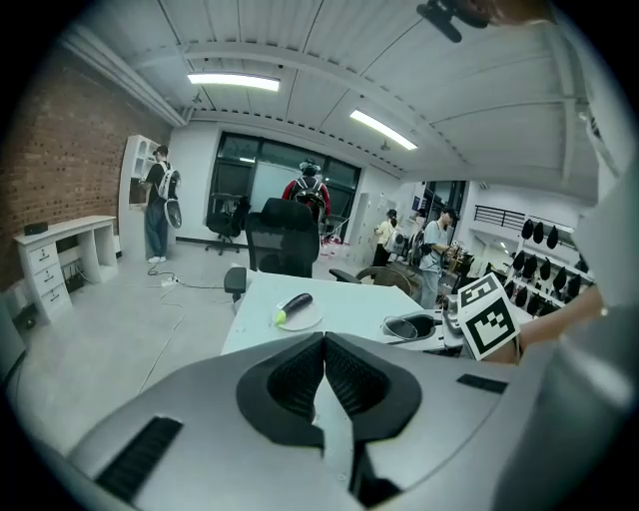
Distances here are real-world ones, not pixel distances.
Query: Distance of pixel [458, 282] relative to pixel [295, 252]?
Result: approximately 8.2 ft
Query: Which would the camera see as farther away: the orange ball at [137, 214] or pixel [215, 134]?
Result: no orange ball in view
Query: Find the distance between the black office chair at [285, 238] and the camera.
Result: approximately 3.2 ft
